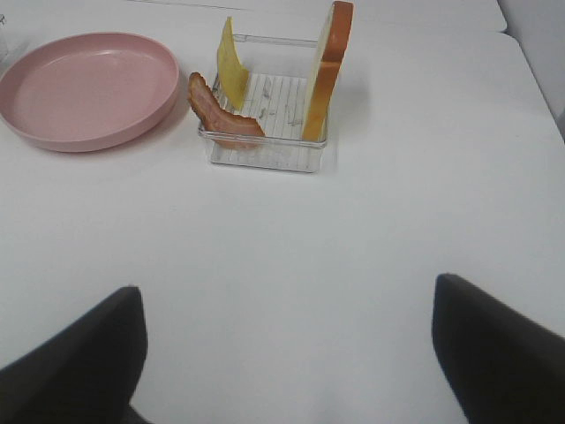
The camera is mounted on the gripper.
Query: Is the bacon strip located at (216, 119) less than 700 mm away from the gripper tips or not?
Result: Yes.
